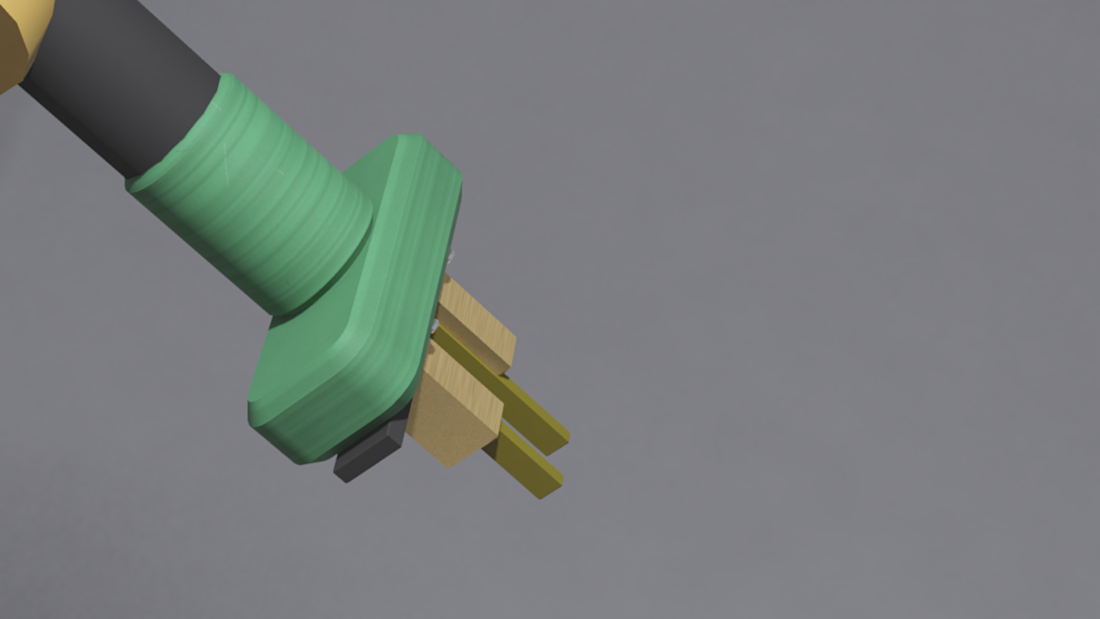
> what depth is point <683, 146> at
~2.44 metres
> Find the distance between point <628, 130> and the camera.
~2.44 metres
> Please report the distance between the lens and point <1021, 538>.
~2.21 metres
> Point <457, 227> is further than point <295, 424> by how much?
~1.65 metres
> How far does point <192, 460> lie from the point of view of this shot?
~2.16 metres
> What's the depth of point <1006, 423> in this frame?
~2.28 metres
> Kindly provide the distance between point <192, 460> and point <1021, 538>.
~0.72 metres
